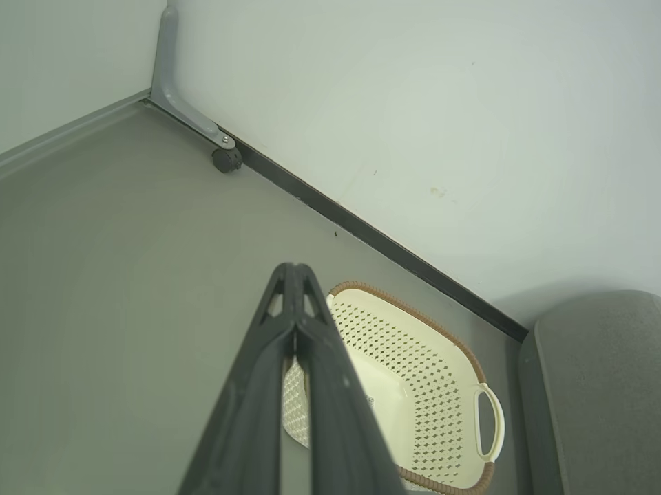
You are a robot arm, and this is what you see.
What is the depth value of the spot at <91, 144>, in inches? about 24.3 in
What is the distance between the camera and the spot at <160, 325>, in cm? about 48.4 cm
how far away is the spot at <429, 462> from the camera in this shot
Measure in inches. about 20.4 in
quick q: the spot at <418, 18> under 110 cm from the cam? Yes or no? yes
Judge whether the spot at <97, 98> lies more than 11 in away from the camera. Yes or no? yes
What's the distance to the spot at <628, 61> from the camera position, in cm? about 52.6 cm
